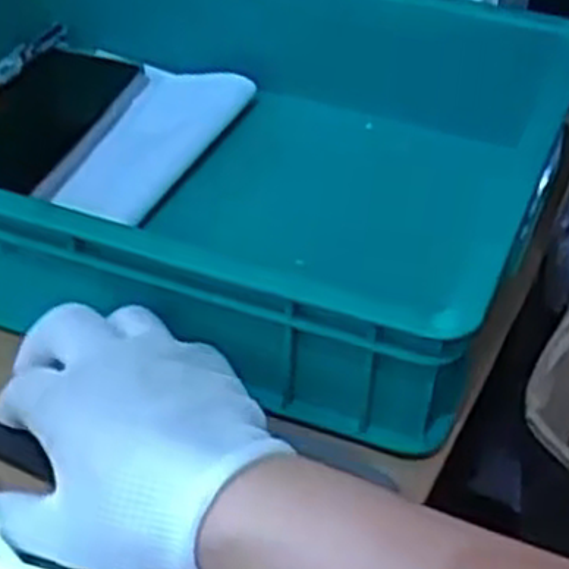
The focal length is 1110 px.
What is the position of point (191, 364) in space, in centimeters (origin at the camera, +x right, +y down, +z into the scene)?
(-3.6, 3.0, 42.0)

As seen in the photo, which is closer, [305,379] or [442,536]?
[442,536]

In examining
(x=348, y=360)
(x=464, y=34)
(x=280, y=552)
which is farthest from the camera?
(x=464, y=34)

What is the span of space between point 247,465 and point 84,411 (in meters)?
0.07

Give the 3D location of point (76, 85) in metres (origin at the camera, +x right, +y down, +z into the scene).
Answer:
(-0.131, -0.125, 0.707)

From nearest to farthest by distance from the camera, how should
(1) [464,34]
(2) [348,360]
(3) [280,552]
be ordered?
(3) [280,552] < (2) [348,360] < (1) [464,34]

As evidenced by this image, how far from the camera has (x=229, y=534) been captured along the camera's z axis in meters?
0.36

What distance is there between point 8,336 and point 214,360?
0.12 m

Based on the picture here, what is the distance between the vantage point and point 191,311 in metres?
0.46

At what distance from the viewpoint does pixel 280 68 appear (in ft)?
2.13

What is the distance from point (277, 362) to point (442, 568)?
0.13 meters

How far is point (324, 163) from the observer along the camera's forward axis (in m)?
0.62

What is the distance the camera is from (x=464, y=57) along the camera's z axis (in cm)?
61.4

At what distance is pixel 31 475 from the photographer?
450mm

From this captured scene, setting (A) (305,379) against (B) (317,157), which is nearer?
(A) (305,379)

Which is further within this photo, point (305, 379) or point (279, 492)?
point (305, 379)

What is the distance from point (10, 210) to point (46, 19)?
0.25m

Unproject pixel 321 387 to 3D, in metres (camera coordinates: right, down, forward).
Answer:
(0.016, 0.044, 0.465)

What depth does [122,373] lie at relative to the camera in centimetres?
41.4

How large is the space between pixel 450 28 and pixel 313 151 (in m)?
0.10

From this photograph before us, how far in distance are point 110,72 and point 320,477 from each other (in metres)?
0.38

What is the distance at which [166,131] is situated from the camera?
62.2 cm

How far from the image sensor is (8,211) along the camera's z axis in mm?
454
